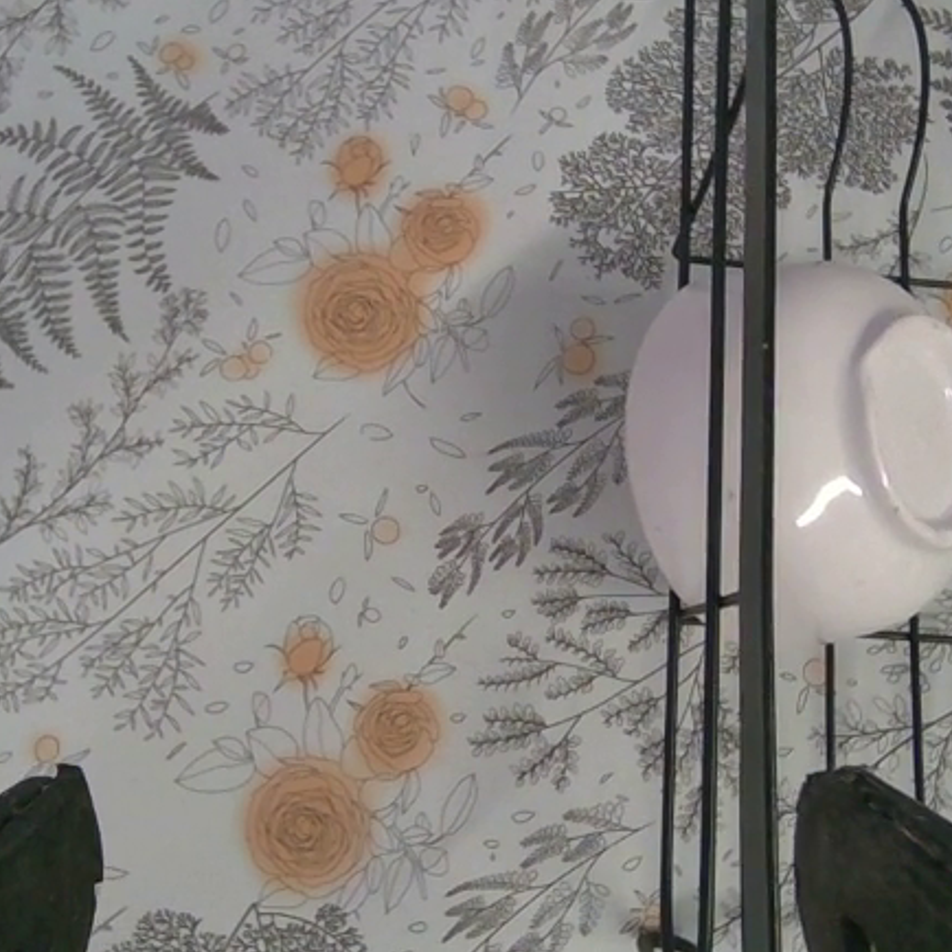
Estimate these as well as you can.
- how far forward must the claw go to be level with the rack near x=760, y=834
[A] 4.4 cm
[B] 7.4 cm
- A
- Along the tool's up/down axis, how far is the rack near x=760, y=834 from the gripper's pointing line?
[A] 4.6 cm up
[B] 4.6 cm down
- B
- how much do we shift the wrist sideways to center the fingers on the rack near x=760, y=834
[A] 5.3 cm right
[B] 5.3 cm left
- A
